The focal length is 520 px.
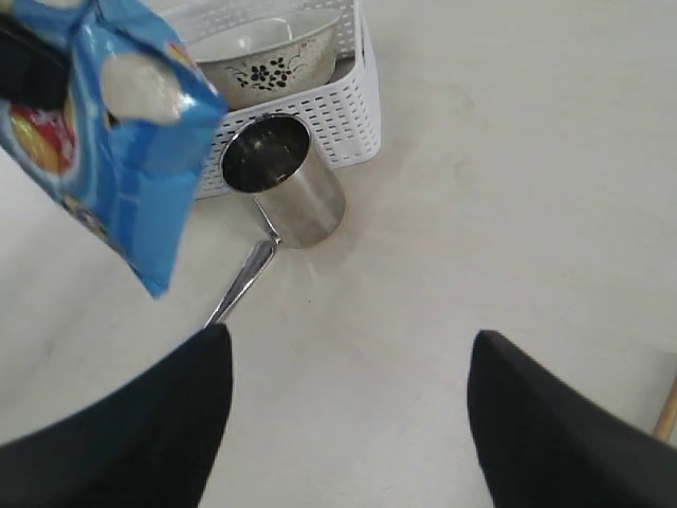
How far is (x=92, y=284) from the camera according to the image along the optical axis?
1.464 feet

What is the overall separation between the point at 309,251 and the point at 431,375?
13.0 cm

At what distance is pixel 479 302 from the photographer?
0.326m

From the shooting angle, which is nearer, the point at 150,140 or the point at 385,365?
the point at 150,140

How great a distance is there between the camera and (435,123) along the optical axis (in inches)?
16.23

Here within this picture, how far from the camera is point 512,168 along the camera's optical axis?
36.8 cm

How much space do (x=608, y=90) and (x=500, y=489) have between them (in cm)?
35.2

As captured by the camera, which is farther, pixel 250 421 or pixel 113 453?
pixel 250 421

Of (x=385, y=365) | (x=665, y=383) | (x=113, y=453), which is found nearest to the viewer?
(x=113, y=453)

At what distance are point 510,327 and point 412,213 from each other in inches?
4.22

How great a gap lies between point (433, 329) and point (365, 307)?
0.048 metres

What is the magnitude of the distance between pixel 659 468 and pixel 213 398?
0.076 meters

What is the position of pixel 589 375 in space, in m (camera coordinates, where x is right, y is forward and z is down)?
(0.137, 0.286, 0.077)

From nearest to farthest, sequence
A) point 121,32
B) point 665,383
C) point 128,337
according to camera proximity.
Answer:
point 121,32, point 665,383, point 128,337

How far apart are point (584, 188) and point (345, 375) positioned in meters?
0.196

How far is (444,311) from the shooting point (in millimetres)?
331

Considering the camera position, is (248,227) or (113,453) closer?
(113,453)

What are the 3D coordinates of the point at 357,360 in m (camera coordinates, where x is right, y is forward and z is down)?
(0.012, 0.333, 0.081)

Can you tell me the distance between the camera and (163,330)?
0.396m

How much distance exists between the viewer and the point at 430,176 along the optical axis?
38.8 cm

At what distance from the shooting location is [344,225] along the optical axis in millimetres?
391

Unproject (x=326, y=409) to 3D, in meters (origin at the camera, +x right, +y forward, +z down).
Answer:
(-0.007, 0.324, 0.109)

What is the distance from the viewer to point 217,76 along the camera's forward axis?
37.2 cm
